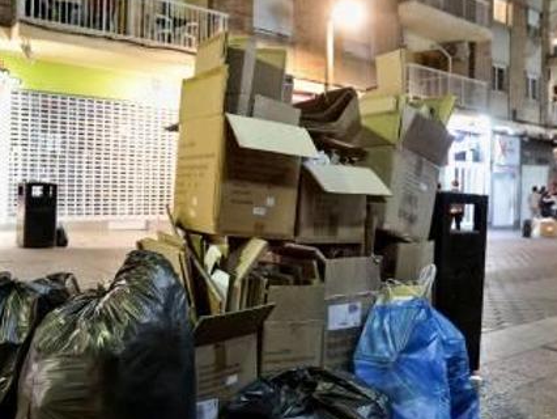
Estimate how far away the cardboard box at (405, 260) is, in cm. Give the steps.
Edge pixels: (383, 260), (433, 260)
Real span: about 29.3 cm
Apparent span = 433 - 383 = 50 px
Focal length: about 580 px
Depth = focal length * real span / apparent span = 580 * 29.3 / 50 = 339.9 cm
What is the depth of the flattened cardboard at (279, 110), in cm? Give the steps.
Edge pixels: (251, 105), (300, 116)
Real span: about 26.3 cm
Apparent span = sqrt((300 - 251)^2 + (116 - 105)^2) = 50 px
Depth = focal length * real span / apparent span = 580 * 26.3 / 50 = 305.1 cm
